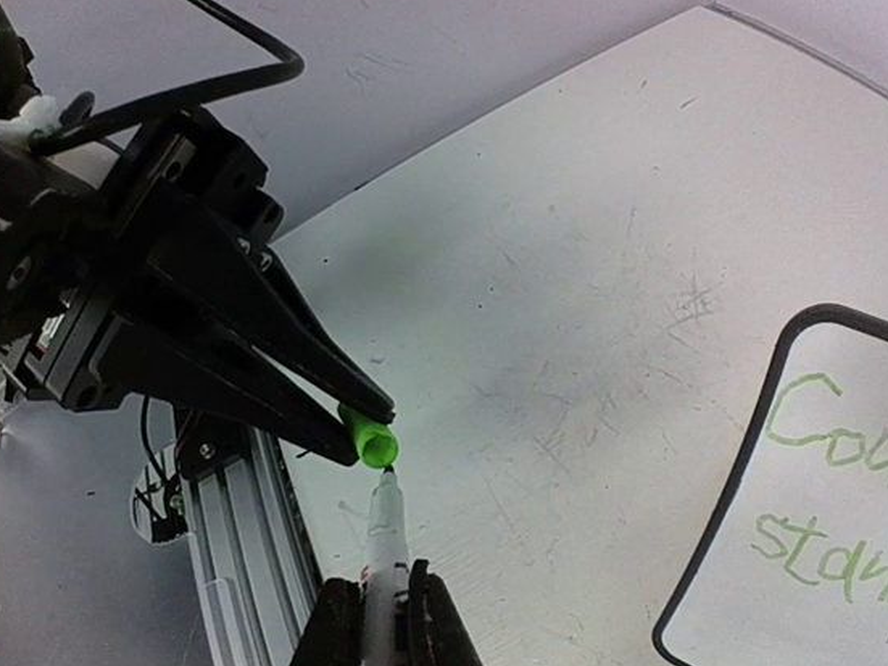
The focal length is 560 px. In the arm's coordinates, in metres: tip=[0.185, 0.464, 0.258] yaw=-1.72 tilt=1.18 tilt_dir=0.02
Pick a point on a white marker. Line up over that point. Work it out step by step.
White marker: pixel (385, 574)
Where the gripper would land: (549, 664)
Error right in the picture ≈ 0.001 m
Error up in the picture ≈ 0.004 m
Picture right, in the arm's axes = (cos(yaw), sin(yaw)) = (cos(-1.72), sin(-1.72)) = (-0.149, -0.989)
Picture up, in the arm's axes = (-sin(yaw), cos(yaw)) = (0.989, -0.149)
Move = error right × picture right + error up × picture up = 0.001 × (-0.149, -0.989) + 0.004 × (0.989, -0.149) = (0.004, -0.002) m
Goal = tip + move = (0.185, 0.464) + (0.004, -0.002) = (0.189, 0.462) m
Length of the move = √(0.004² + (-0.002)²) = 0.004 m
Lined up before moving (within 0.02 m)? 0.004 < 0.02, so yes
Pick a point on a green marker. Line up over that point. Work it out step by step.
Green marker: pixel (376, 441)
Where the gripper would land: (549, 664)
Error right in the picture ≈ -0.015 m
Error up in the picture ≈ 0.050 m
Picture right, in the arm's axes = (cos(yaw), sin(yaw)) = (cos(-1.72), sin(-1.72)) = (-0.149, -0.989)
Picture up, in the arm's axes = (-sin(yaw), cos(yaw)) = (0.989, -0.149)
Move = error right × picture right + error up × picture up = -0.015 × (-0.149, -0.989) + 0.050 × (0.989, -0.149) = (0.052, 0.007) m
Goal = tip + move = (0.185, 0.464) + (0.052, 0.007) = (0.237, 0.471) m
Length of the move = √(0.052² + 0.007²) = 0.052 m
Lined up before moving (within 0.02 m)? 0.052 ≥ 0.02, so no
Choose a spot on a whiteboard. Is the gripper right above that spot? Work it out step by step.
Whiteboard: pixel (787, 610)
Where the gripper would land: (549, 664)
Error right in the picture ≈ 0.121 m
Error up in the picture ≈ -0.005 m, after correcting for the viewing angle (in raw pixels, the point is above the landing spot)
Picture right, in the arm's axes = (cos(yaw), sin(yaw)) = (cos(-1.72), sin(-1.72)) = (-0.149, -0.989)
Picture up, in the arm's axes = (-sin(yaw), cos(yaw)) = (0.989, -0.149)
Move = error right × picture right + error up × picture up = 0.121 × (-0.149, -0.989) + (-0.005) × (0.989, -0.149) = (-0.023, -0.119) m
Goal = tip + move = (0.185, 0.464) + (-0.023, -0.119) = (0.162, 0.345) m
Length of the move = √((-0.023)² + (-0.119)²) = 0.121 m
Lined up (within 0.02 m)? 0.121 ≥ 0.02, so no
